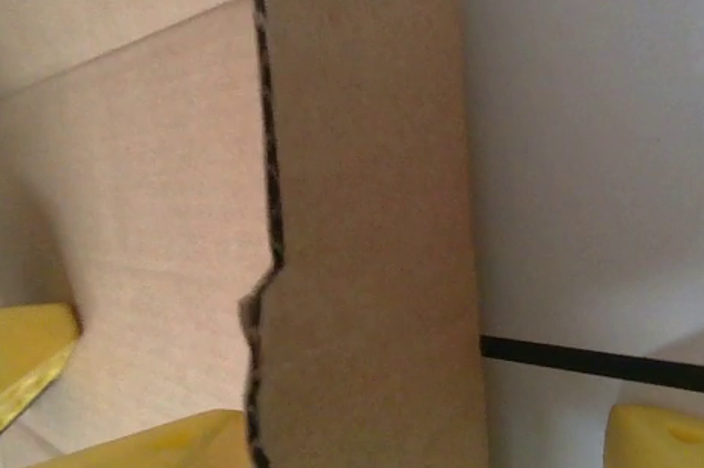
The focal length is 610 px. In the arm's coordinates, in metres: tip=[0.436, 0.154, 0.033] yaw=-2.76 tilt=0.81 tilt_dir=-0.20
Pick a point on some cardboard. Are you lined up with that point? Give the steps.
Cardboard: at (178, 139)
Where the gripper would land if lowered vertically: (441, 431)
Gap right in the picture ≈ -0.104 m
Gap up in the picture ≈ 0.052 m
Picture right, in the arm's axes = (cos(yaw), sin(yaw)) = (cos(-2.76), sin(-2.76)) = (-0.928, -0.372)
Picture up, in the arm's axes = (-sin(yaw), cos(yaw)) = (0.372, -0.928)
Move = gap right · picture right + gap up · picture up = -0.104 · (-0.928, -0.372) + 0.052 · (0.372, -0.928) = (0.116, -0.010) m
New position = tip + move = (0.436, 0.154) + (0.116, -0.010) = (0.552, 0.144) m
Length of the move = √(0.116² + (-0.010)²) = 0.116 m
Lined up (within 0.02 m)? 0.116 ≥ 0.02, so no
